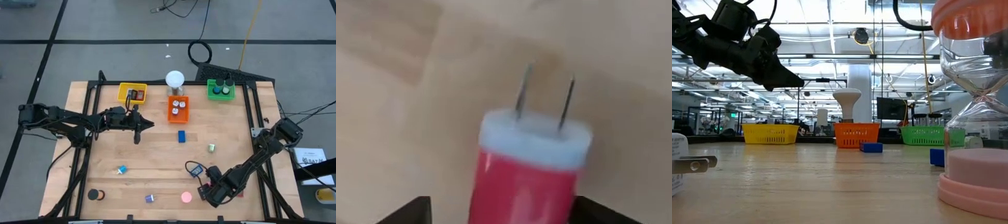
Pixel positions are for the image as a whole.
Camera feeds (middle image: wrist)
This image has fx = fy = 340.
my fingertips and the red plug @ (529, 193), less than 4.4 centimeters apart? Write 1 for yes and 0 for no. 1
